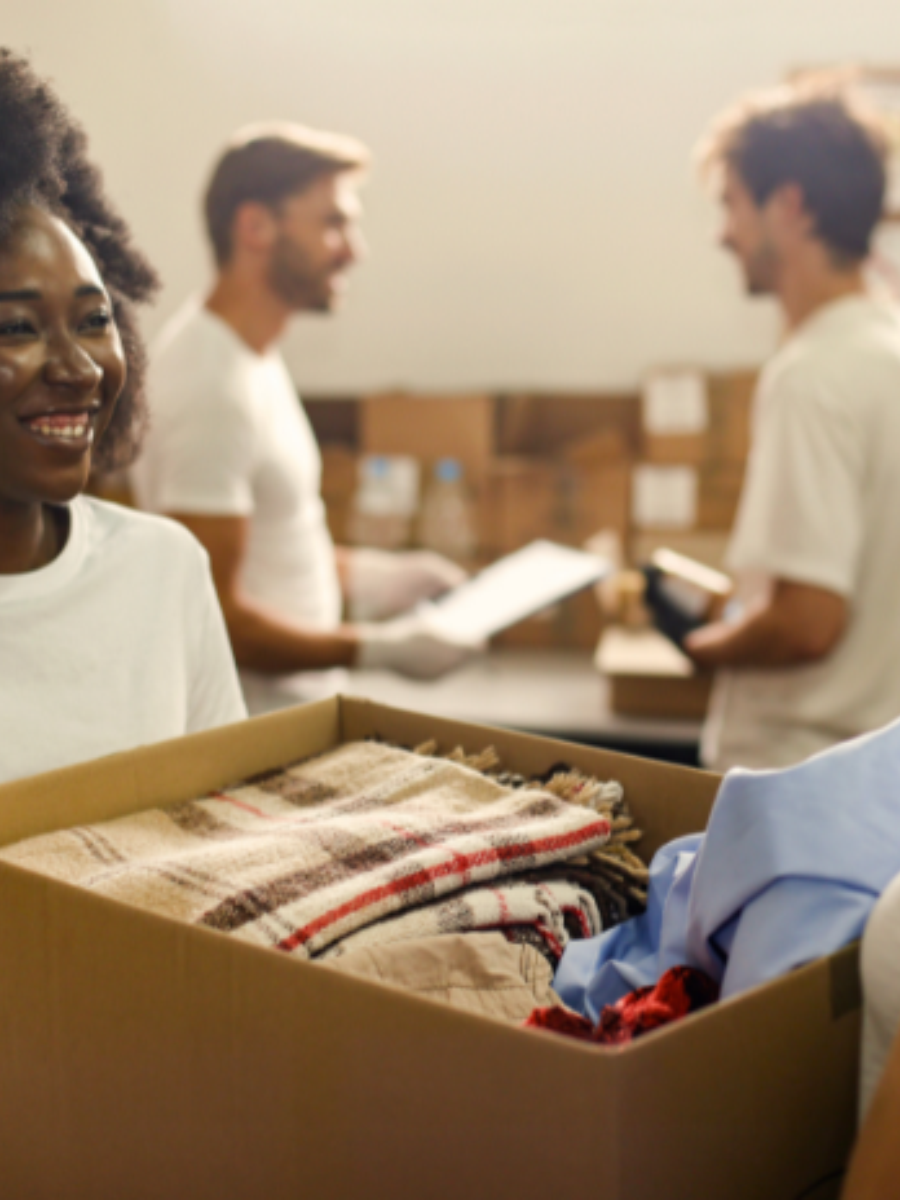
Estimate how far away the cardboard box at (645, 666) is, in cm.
321.7
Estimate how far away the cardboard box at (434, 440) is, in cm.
382.8
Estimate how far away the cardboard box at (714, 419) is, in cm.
378.3
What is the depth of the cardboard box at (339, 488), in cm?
389.6
